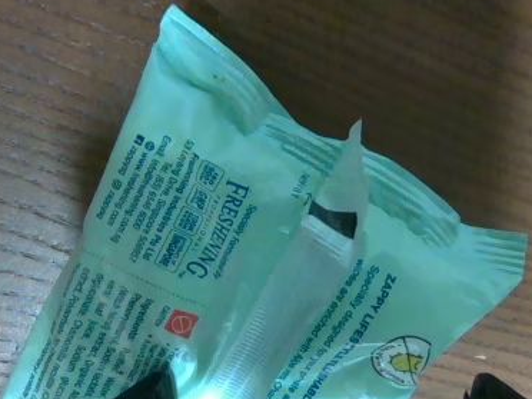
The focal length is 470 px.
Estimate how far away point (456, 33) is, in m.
0.11
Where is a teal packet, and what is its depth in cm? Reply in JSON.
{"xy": [278, 271], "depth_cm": 8.5}
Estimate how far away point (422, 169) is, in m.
0.11
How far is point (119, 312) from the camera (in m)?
0.09
